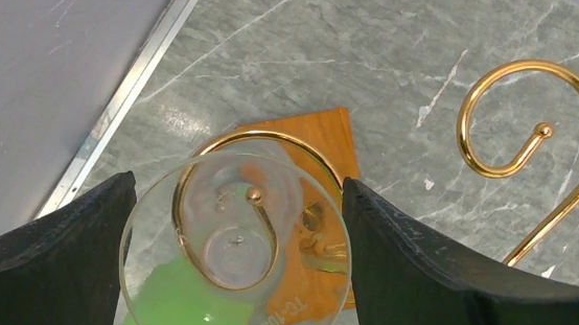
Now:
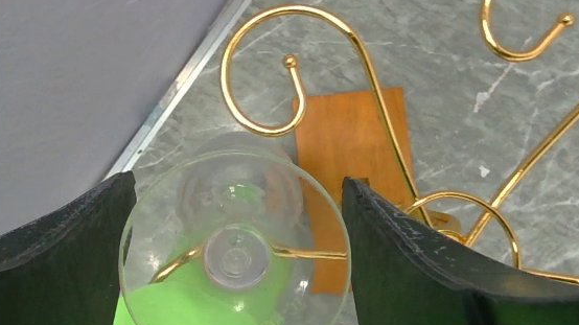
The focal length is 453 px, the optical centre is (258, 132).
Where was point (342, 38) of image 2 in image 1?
[284, 57]
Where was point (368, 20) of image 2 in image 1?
[309, 37]
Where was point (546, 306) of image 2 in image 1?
on the gripper
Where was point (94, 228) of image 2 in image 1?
on the gripper
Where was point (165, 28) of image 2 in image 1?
[93, 64]
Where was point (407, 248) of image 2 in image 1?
on the gripper
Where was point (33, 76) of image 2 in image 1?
out of view
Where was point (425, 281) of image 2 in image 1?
on the gripper
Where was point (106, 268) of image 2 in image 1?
on the gripper
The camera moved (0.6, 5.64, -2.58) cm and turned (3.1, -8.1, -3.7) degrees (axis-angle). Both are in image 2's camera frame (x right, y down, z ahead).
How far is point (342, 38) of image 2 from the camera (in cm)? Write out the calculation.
In image 1: (284, 57)
Lens distortion: small
Corrected for the turn = (284, 57) rotated by (-3.1, 8.1, 3.7) degrees = (353, 85)
Disparity in y = 85 - 38 = 47 px
Pixels from centre = 85 - 132 = -47 px
Depth = (focal length × move down - pixels from centre × move ahead) / disparity = (453 × 5.64 - (-47) × (-2.58)) / 47 = (2554.92 - 121.26) / 47 = 2433.66 / 47 = 51.8 cm
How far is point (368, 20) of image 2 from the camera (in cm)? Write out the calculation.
In image 1: (309, 37)
Lens distortion: small
Corrected for the turn = (309, 37) rotated by (-3.1, 8.1, 3.7) degrees = (380, 66)
Disparity in y = 66 - 20 = 46 px
Pixels from centre = 66 - 132 = -66 px
Depth = (focal length × move down - pixels from centre × move ahead) / disparity = (453 × 5.64 - (-66) × (-2.58)) / 46 = (2554.92 - 170.28) / 46 = 2384.64 / 46 = 51.8 cm
